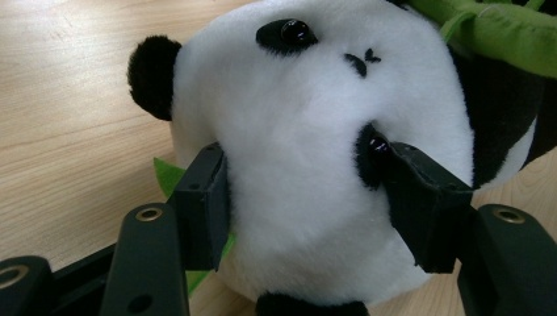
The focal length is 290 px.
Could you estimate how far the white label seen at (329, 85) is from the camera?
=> I can't tell, because I don't see any white label.
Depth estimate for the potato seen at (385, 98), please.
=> No potato in view, so I can't say.
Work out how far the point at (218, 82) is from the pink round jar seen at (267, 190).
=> I don't see a pink round jar.
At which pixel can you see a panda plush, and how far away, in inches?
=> (309, 124), 3.7 in
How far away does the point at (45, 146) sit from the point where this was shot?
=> The distance from the camera to the point at (45, 146) is 5.7 in.
